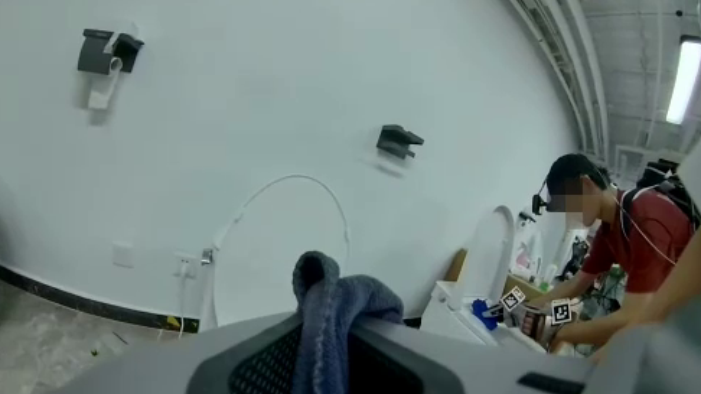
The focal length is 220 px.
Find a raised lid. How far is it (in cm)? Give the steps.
Pixel: (269, 256)
Edges: (217, 259), (345, 231)
Span in the image = √((345 - 217)² + (259 - 231)²) = 131 px
Real span ≈ 33.3 cm
Depth = focal length × real span / span in the image = 220 × 33.3 / 131 = 55.9 cm
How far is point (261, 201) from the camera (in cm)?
49.7
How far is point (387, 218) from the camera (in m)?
1.024
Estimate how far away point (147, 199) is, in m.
0.639
